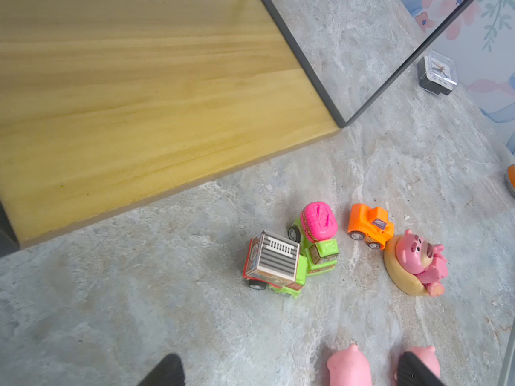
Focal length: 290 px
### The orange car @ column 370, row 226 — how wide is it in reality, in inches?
My estimate is 1.8 in.

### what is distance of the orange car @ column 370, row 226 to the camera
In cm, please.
I'd say 26.5 cm.

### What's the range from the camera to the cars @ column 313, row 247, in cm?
Estimated at 22.3 cm.

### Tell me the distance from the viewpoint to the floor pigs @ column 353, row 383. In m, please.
Its depth is about 0.198 m.

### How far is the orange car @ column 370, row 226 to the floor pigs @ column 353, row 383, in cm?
approx 12.1 cm

